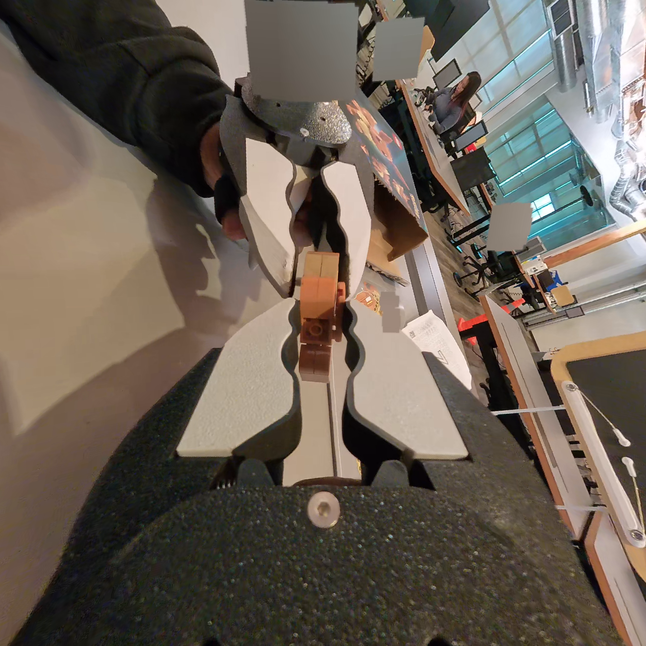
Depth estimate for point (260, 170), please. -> Close to 148 mm.
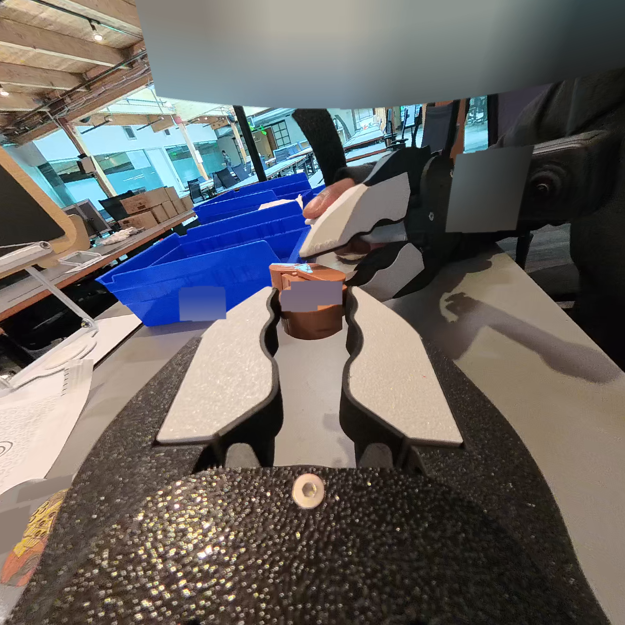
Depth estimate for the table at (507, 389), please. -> Close to 194 mm.
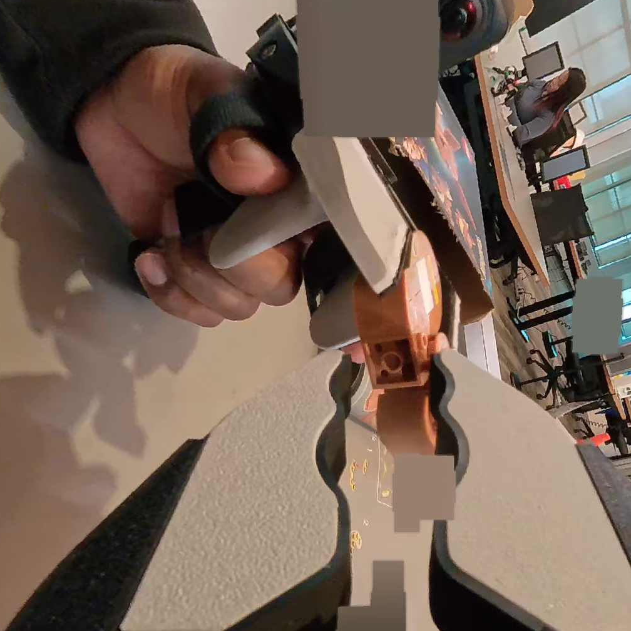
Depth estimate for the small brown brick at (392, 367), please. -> Close to 143 mm.
